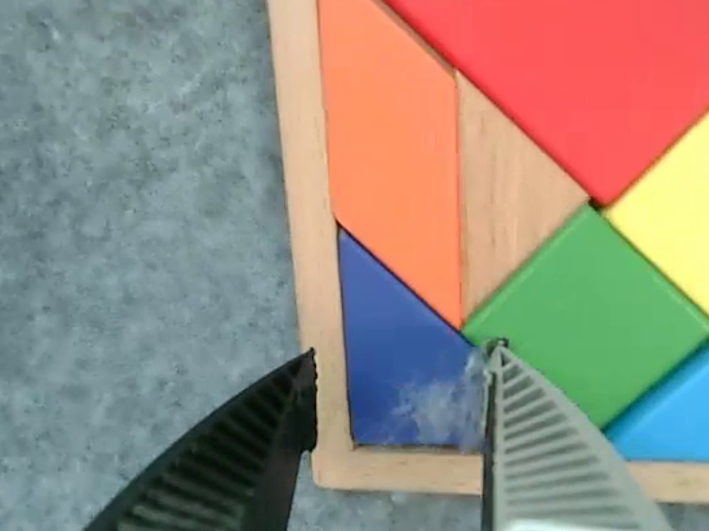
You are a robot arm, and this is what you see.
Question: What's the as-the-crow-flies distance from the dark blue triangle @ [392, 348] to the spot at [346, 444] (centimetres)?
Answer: 2.5

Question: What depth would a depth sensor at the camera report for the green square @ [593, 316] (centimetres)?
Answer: 11.7

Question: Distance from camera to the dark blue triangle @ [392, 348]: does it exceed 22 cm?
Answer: no

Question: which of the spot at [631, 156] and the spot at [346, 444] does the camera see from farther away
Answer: spot at [346, 444]

